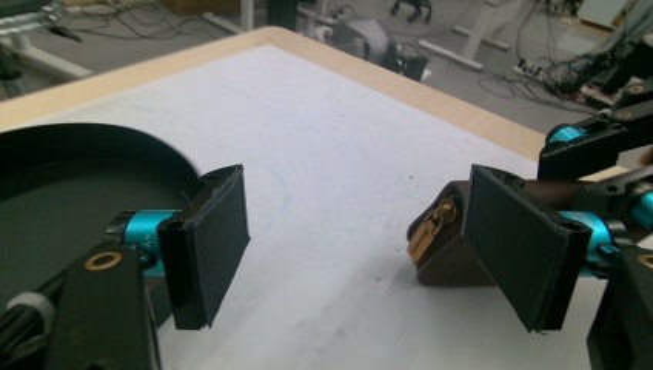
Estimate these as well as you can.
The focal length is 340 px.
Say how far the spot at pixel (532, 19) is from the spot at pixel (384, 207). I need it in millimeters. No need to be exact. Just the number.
3393
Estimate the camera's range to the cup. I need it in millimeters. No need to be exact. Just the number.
Cup not found
